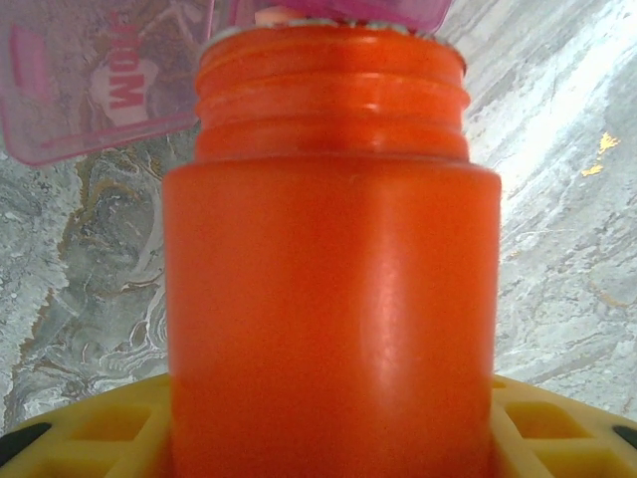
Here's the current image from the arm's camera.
(1) Looking at this photo, would you say the spot at x=106, y=363 is nearer to the camera than the spot at x=61, y=47?
Solution: no
(2) The spot at x=99, y=118 is how far from the camera, in centimetres? No need to be exact. Write numbers in words.
Solution: eleven centimetres
(3) What's the distance from my viewpoint to the spot at x=255, y=303, in centimetres? No need to be exact. Write numbers in words.
Solution: five centimetres
(4) Find the real distance, not the image one, between the spot at x=61, y=47 and the spot at x=106, y=363. Use centimetres. No need to be exact. Write numbers in words.
Solution: thirteen centimetres
(5) In this picture, how far from the camera is the spot at x=147, y=144, in centimetres? No need to be exact. Write numbers in words.
Solution: eleven centimetres
(6) How far apart, point to point, are the spot at x=587, y=206 and the spot at x=255, y=303, in centimetres? No need to be exact. Write numbers in words.
Solution: ten centimetres
